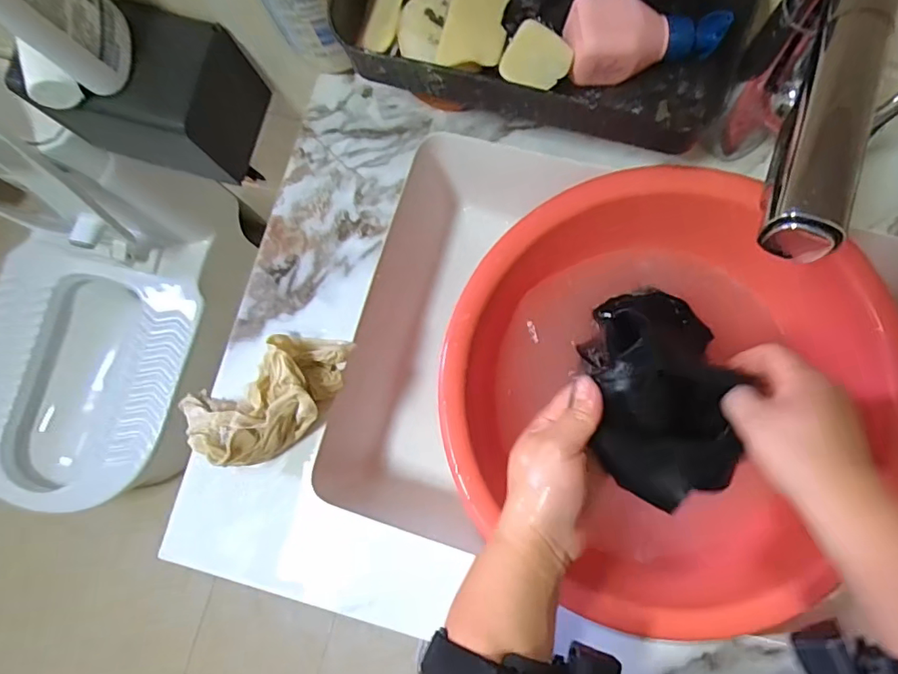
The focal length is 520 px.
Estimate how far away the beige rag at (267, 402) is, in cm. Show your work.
Edges: (195, 452), (349, 343)
Actual size ≈ 14.0 cm
Size in pixels = √((349 - 195)² + (452 - 343)²) = 189 px
Distance from the camera = focal length × actual size / size in pixels = 520 × 14.0 / 189 = 38.5 cm
